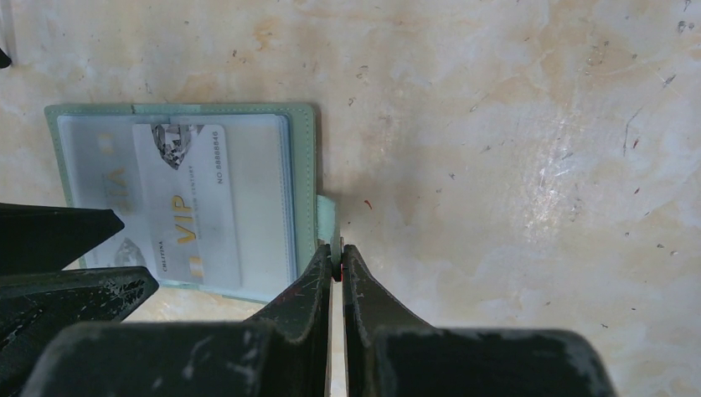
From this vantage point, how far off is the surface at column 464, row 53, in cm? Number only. 14.5
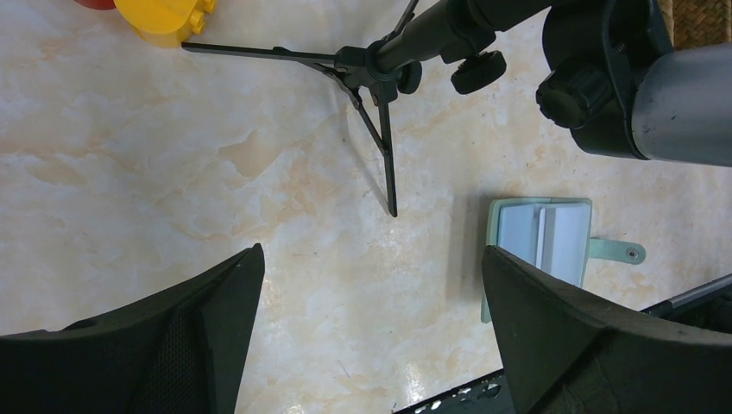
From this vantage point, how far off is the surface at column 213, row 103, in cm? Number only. 24.9
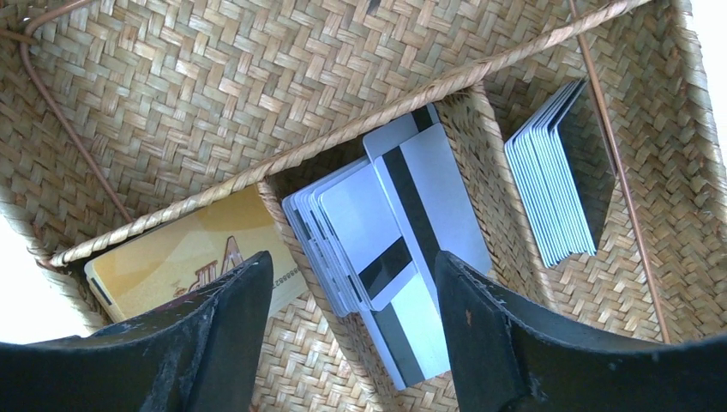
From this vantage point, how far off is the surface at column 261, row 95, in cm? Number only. 17.9
